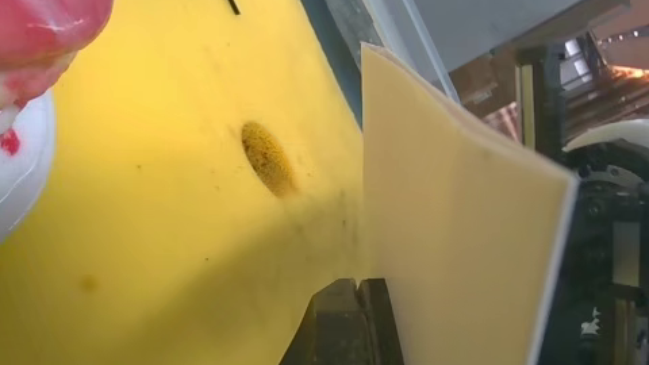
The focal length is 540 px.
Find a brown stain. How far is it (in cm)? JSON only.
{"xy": [265, 154], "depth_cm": 25.3}
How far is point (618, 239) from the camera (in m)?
0.146
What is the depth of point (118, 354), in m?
0.147
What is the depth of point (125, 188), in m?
0.171
